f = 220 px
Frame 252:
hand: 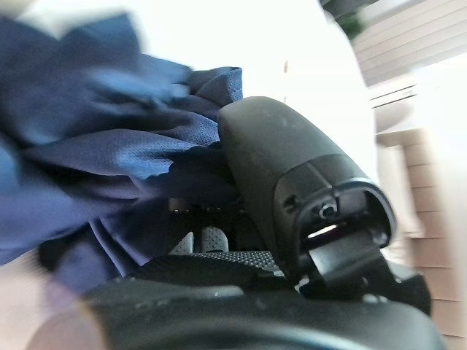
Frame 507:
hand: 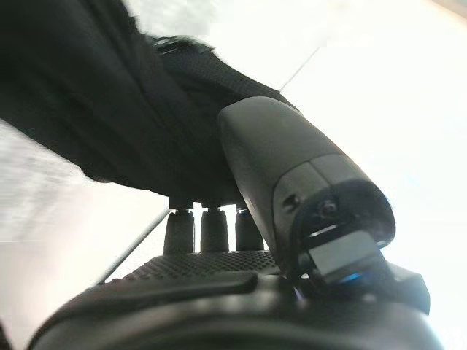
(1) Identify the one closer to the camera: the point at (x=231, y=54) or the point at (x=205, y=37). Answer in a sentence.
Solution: Looking at the point at (x=231, y=54) and the point at (x=205, y=37), what sits nearer the lens is the point at (x=205, y=37).
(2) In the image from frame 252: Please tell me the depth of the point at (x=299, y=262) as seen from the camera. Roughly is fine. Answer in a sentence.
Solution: From the lens, the point at (x=299, y=262) is about 6 centimeters away.
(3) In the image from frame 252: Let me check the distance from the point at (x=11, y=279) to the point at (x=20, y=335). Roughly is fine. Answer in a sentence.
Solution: Between the point at (x=11, y=279) and the point at (x=20, y=335), the distance is 4 centimeters.
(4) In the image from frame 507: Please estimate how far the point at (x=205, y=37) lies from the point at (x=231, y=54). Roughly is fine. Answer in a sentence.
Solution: The Euclidean distance from the point at (x=205, y=37) to the point at (x=231, y=54) measures 29 centimeters.
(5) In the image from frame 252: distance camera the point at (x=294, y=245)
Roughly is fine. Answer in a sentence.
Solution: The point at (x=294, y=245) sits 6 centimeters from the camera.
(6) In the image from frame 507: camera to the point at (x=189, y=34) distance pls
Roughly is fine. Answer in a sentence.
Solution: From the lens, the point at (x=189, y=34) is about 114 centimeters away.
